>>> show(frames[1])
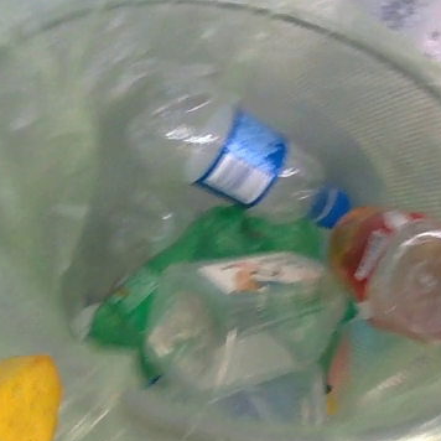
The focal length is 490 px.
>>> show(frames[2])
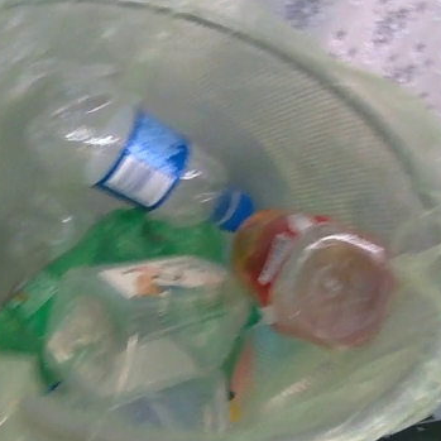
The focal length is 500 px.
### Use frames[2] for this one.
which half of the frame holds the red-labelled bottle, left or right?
Right.

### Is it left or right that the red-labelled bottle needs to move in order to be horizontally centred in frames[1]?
Left.

